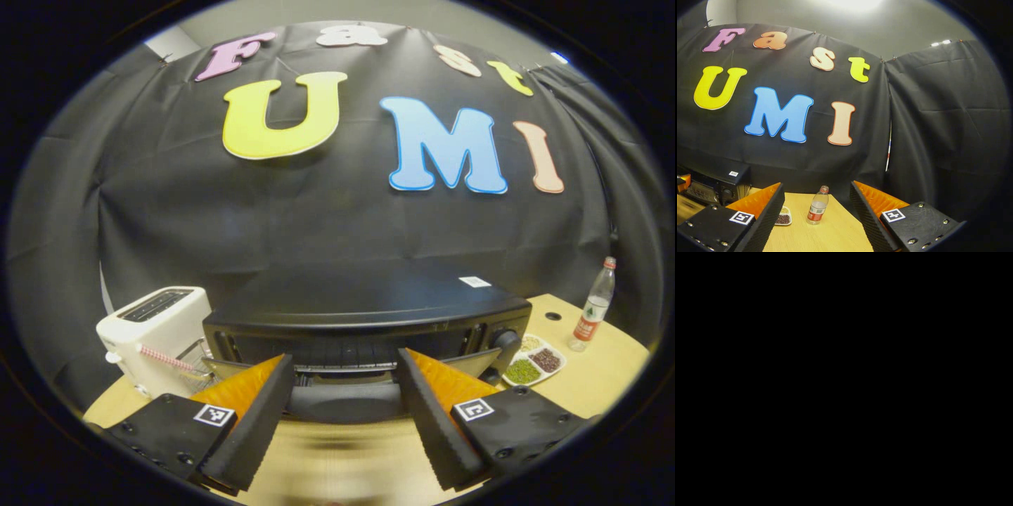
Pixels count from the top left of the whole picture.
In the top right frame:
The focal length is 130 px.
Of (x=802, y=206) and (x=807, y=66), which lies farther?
(x=807, y=66)

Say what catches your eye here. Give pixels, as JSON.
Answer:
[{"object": "wooden table", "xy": [814, 245]}, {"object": "water bottle", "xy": [818, 206]}]

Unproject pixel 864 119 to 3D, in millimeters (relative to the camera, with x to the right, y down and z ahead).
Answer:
(135, -54, 904)

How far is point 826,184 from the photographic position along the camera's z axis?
2.362ft

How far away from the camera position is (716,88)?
0.412 meters

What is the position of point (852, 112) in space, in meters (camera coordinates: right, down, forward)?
(0.050, -0.103, 0.858)

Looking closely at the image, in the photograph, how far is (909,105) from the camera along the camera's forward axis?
96.3cm

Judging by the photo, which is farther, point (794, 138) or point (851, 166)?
point (851, 166)

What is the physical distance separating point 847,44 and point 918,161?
1230 millimetres

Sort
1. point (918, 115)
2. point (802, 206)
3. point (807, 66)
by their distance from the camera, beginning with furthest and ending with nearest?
point (918, 115) → point (807, 66) → point (802, 206)

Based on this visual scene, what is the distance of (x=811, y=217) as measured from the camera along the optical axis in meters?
0.371

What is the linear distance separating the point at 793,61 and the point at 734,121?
0.533 metres

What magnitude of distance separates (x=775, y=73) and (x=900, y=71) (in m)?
1.044

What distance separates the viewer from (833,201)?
63.3 centimetres

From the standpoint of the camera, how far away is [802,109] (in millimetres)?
673

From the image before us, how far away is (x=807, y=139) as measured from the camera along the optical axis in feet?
2.231

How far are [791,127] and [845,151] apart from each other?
0.375 meters

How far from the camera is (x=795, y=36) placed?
28.10 inches
